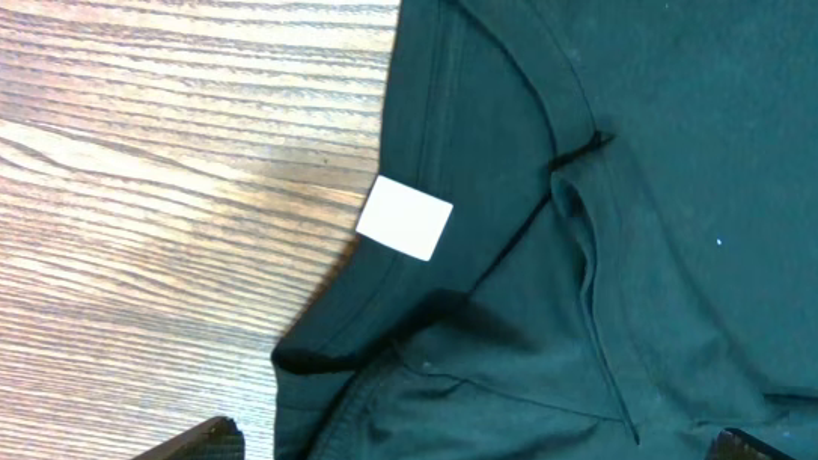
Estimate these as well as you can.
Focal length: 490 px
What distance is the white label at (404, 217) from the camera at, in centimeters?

21.6 centimeters.

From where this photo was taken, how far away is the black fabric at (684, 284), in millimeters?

238 millimeters.

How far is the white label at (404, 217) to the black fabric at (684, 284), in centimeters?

13.8 centimeters.

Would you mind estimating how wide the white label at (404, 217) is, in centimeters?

3.5 centimeters.

